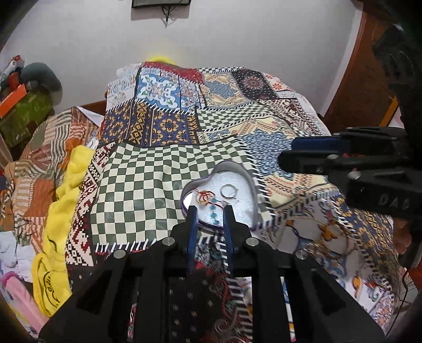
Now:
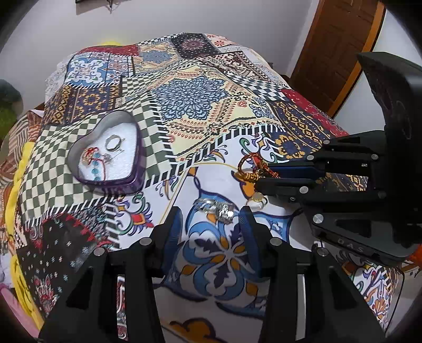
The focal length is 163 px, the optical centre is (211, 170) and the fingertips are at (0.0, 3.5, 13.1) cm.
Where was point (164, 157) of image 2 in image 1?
[265, 208]
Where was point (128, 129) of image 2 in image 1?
[239, 180]
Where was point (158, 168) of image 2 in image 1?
[261, 217]
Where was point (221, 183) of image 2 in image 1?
[312, 232]
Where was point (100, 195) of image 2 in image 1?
[209, 234]
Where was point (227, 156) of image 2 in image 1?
[314, 213]
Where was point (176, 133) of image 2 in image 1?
[272, 189]
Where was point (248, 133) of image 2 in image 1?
[322, 196]
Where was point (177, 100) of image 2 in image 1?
[267, 156]
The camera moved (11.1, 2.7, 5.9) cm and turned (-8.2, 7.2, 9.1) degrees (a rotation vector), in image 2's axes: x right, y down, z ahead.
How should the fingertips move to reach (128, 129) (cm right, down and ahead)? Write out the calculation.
Same point in image 1: (239, 180)
Lens distortion: too large to triangulate
Depth by eye: about 16.7 cm
Right of the camera: about -9.7 cm
Down from the camera: about -4.7 cm
From the fingertips = (right, down, depth) - fingertips = (-9.7, -4.7, 16.7) - (0.0, 3.5, 13.1) = (-9.7, -8.2, 3.6) cm
Is that point where the fingertips would close? no
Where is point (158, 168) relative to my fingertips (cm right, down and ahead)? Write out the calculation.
Same point in image 1: (261, 217)
Lens distortion: too large to triangulate
Depth by eye: about 17.5 cm
Right of the camera: about -6.0 cm
Down from the camera: about -0.1 cm
From the fingertips = (right, down, depth) - fingertips = (-6.0, -0.1, 17.5) - (0.0, 3.5, 13.1) = (-6.0, -3.6, 4.4) cm
Is that point where the fingertips would close? no
